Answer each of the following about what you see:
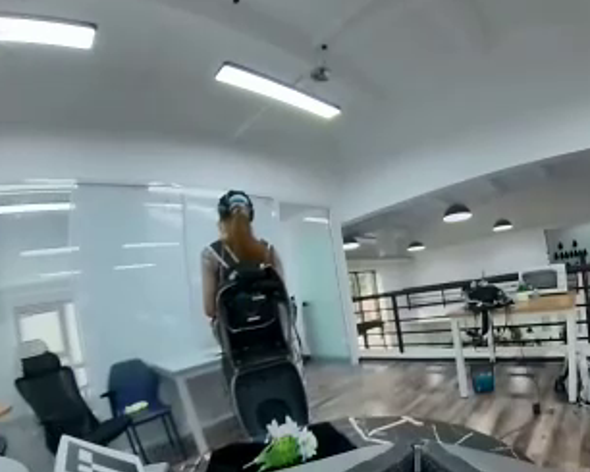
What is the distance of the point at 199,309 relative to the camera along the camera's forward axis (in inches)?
118.56

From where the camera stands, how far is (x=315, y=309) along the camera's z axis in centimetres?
445.3

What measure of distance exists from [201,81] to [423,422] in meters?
3.769

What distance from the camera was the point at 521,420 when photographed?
3.965 feet

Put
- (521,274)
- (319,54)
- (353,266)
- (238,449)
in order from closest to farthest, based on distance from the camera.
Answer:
1. (238,449)
2. (521,274)
3. (319,54)
4. (353,266)

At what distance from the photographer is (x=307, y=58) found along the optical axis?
313.9 centimetres

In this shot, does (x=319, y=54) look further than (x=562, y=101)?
Yes

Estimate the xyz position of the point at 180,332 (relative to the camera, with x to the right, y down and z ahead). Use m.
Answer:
(-1.142, 0.864, 2.849)

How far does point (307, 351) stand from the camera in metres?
4.611

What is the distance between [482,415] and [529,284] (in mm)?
1235

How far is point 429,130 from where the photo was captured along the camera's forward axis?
331.8cm

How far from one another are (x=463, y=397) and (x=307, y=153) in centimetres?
365.3

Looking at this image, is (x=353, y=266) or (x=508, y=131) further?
(x=353, y=266)

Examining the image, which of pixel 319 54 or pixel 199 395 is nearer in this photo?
pixel 199 395

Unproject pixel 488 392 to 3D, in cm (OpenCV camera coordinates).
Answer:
(152.7, 128.2, 178.6)

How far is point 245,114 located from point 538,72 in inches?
132.98

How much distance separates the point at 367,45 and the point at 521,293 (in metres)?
3.068

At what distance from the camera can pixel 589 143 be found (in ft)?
5.987

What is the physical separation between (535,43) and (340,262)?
3.738 meters

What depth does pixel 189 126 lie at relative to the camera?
3452mm

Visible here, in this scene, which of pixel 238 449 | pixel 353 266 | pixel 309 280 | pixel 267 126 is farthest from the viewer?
pixel 353 266

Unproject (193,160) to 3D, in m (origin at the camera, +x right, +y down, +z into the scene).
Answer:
(-1.106, -0.812, 3.395)

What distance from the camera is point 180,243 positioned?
3.105 metres
